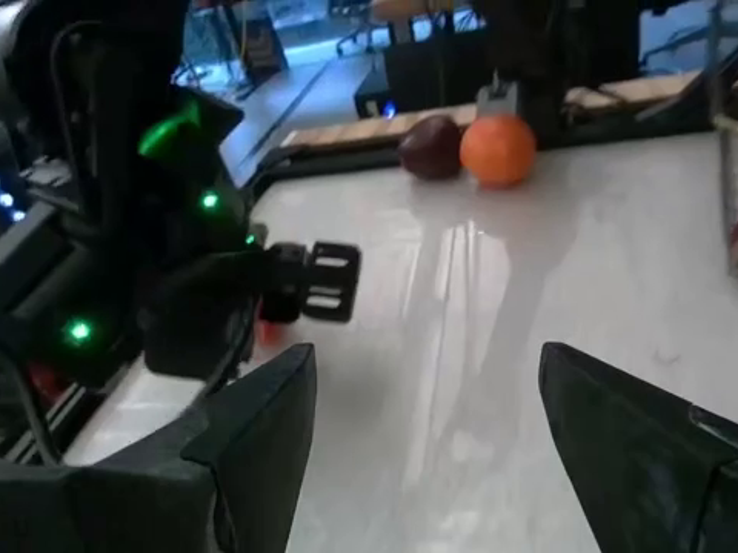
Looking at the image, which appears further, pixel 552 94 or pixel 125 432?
pixel 552 94

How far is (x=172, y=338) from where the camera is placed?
0.260 metres

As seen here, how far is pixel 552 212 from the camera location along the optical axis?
1.537ft

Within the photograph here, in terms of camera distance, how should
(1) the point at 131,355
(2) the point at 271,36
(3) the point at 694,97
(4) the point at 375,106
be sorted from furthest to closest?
(2) the point at 271,36 → (4) the point at 375,106 → (3) the point at 694,97 → (1) the point at 131,355

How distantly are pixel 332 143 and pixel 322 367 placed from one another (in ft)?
1.340

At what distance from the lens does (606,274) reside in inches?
15.14

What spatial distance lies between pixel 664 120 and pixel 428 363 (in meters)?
0.391

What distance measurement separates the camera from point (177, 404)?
394 millimetres

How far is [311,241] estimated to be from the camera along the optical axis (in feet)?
1.752

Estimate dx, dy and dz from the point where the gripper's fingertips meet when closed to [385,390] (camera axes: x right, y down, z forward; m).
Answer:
(-0.001, 0.061, 0.243)

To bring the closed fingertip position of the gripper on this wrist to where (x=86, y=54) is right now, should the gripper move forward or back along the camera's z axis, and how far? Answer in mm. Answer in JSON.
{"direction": "forward", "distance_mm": 83}

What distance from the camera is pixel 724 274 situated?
354 mm

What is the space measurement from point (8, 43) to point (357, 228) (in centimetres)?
36.7

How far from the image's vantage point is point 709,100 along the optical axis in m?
0.490

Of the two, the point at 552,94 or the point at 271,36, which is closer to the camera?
the point at 552,94

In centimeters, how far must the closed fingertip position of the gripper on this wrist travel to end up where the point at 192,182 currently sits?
17.2

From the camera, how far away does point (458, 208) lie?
0.515 meters

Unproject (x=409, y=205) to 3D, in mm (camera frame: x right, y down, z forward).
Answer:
(45, -78, 546)

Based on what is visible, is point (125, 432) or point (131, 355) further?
point (125, 432)

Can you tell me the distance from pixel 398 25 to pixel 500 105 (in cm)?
130.4

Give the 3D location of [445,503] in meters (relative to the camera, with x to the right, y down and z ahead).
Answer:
(0.043, 0.128, 0.278)

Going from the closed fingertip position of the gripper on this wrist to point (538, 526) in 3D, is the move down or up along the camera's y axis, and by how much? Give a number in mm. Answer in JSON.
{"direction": "down", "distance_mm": 110}

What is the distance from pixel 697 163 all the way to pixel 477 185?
0.212m

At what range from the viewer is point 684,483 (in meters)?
0.060

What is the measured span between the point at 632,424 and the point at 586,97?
0.627m

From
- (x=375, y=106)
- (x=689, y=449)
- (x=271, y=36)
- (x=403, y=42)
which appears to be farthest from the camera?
(x=271, y=36)

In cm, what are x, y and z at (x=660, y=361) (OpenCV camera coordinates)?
(18.6, 5.5, 31.2)
